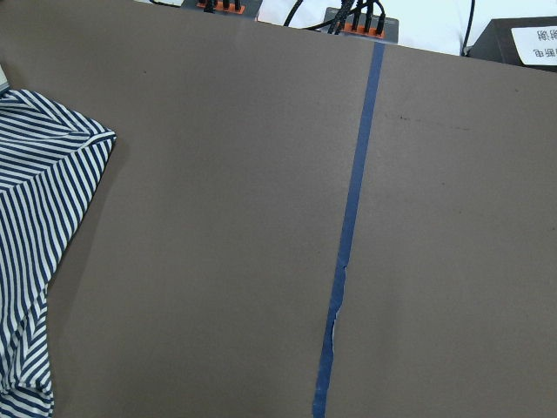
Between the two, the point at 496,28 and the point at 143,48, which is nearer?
the point at 143,48

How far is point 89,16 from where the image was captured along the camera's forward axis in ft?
1.316

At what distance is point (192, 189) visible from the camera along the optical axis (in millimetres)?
353

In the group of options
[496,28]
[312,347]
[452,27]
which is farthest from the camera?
[452,27]

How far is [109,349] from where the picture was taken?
0.316 m

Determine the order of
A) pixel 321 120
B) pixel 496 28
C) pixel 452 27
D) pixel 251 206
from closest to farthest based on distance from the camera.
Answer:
pixel 251 206, pixel 321 120, pixel 496 28, pixel 452 27

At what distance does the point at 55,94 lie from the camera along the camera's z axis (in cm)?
38.0

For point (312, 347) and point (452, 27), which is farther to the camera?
point (452, 27)

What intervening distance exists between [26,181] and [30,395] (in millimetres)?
177

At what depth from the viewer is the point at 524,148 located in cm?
36.6

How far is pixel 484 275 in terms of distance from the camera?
33.4 centimetres

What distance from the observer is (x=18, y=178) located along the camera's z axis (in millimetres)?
356

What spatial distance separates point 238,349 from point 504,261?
23.2 cm

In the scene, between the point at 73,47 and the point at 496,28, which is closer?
the point at 73,47

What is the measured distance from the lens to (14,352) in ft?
1.010

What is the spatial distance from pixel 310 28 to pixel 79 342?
1.344ft

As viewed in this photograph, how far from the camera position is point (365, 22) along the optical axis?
0.483 metres

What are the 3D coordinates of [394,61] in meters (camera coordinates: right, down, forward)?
(0.112, -0.142, 0.390)

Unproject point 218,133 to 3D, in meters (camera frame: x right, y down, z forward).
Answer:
(-0.056, -0.068, 0.368)

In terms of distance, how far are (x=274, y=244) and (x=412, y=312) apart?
0.410ft

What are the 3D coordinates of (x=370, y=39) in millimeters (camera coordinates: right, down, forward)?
(108, -200, 480)

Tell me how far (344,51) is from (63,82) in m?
0.271

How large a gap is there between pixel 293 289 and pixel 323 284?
0.081ft
